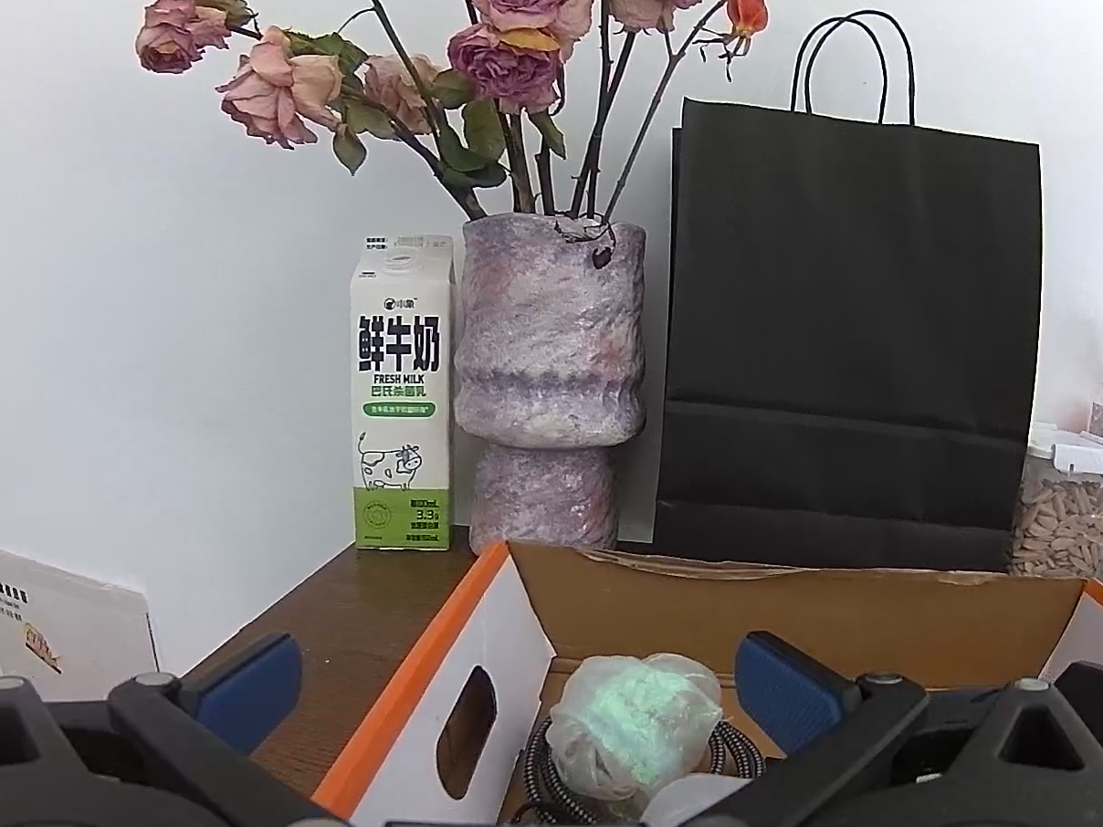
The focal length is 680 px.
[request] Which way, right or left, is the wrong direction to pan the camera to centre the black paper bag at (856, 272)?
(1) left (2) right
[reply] 1
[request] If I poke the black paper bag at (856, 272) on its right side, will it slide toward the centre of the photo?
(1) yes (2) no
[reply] 1
